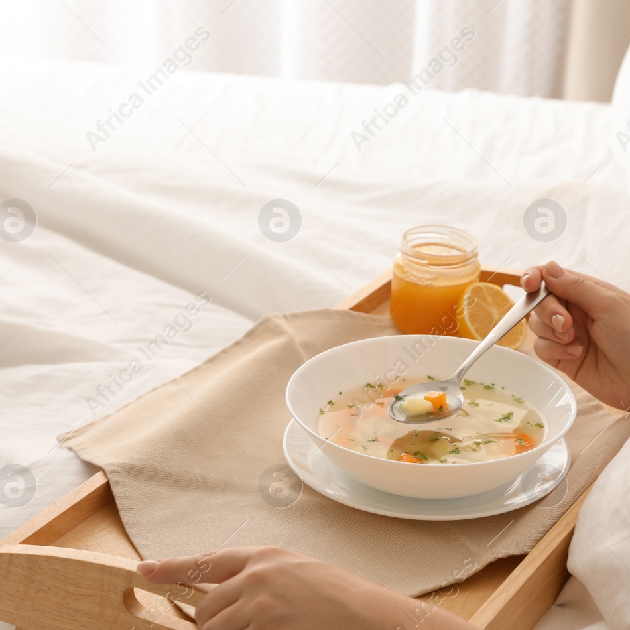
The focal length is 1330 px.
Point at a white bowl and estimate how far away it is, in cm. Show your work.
Pixel: (422, 364)
Opposite edges: (286, 396), (575, 419)
Span in pixels = sqrt((575 - 286)^2 + (419 - 396)^2) = 290 px
Actual span: about 21.3 cm
Depth = focal length * actual span / span in pixels = 1330 * 21.3 / 290 = 97.7 cm
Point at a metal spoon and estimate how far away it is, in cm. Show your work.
Pixel: (460, 375)
Opposite edges: (398, 421), (545, 290)
Span in pixels = sqrt((545 - 398)^2 + (421 - 290)^2) = 197 px
Actual span: about 14.5 cm
Depth = focal length * actual span / span in pixels = 1330 * 14.5 / 197 = 97.9 cm
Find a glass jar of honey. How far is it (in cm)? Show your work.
Pixel: (432, 278)
Opposite edges: (413, 333), (449, 226)
Span in pixels = sqrt((449 - 413)^2 + (333 - 226)^2) = 113 px
Actual span: about 9.7 cm
Depth = focal length * actual span / span in pixels = 1330 * 9.7 / 113 = 114.2 cm
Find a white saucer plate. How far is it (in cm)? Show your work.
Pixel: (423, 507)
Opposite edges: (296, 473), (559, 499)
Span in pixels = sqrt((559 - 296)^2 + (499 - 473)^2) = 264 px
Actual span: about 18.0 cm
Depth = focal length * actual span / span in pixels = 1330 * 18.0 / 264 = 90.7 cm
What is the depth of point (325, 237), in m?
1.377
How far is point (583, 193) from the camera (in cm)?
140.4
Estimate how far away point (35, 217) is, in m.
1.335
